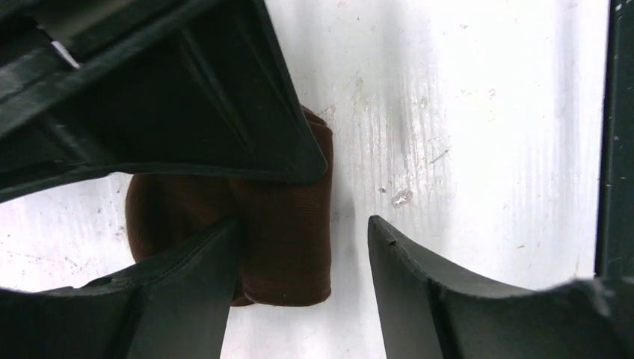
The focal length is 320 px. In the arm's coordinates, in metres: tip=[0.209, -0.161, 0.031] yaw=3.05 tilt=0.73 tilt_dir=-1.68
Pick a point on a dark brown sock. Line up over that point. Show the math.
Dark brown sock: pixel (285, 211)
Going straight down, the gripper lands at: (304, 220)
Offset right in the picture ≈ -0.008 m
Offset up in the picture ≈ 0.005 m
Picture right, in the arm's axes = (cos(yaw), sin(yaw)) = (cos(3.05), sin(3.05)) = (-0.996, 0.091)
Picture up, in the arm's axes = (-sin(yaw), cos(yaw)) = (-0.091, -0.996)
Move = offset right × picture right + offset up × picture up = -0.008 × (-0.996, 0.091) + 0.005 × (-0.091, -0.996) = (0.008, -0.006) m
New position = tip + move = (0.209, -0.161) + (0.008, -0.006) = (0.217, -0.167) m
Distance to move = √(0.008² + (-0.006)²) = 0.010 m
Already lined up (within 0.02 m)? 0.010 < 0.02, so yes
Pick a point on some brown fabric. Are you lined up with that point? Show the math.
Brown fabric: pixel (175, 202)
Going straight down, the gripper lands at: (304, 220)
Offset right in the picture ≈ -0.061 m
Offset up in the picture ≈ 0.006 m
Picture right, in the arm's axes = (cos(yaw), sin(yaw)) = (cos(3.05), sin(3.05)) = (-0.996, 0.091)
Picture up, in the arm's axes = (-sin(yaw), cos(yaw)) = (-0.091, -0.996)
Move = offset right × picture right + offset up × picture up = -0.061 × (-0.996, 0.091) + 0.006 × (-0.091, -0.996) = (0.060, -0.012) m
New position = tip + move = (0.209, -0.161) + (0.060, -0.012) = (0.269, -0.173) m
Distance to move = √(0.060² + (-0.012)²) = 0.061 m
Lined up (within 0.02 m)? 0.061 ≥ 0.02, so no
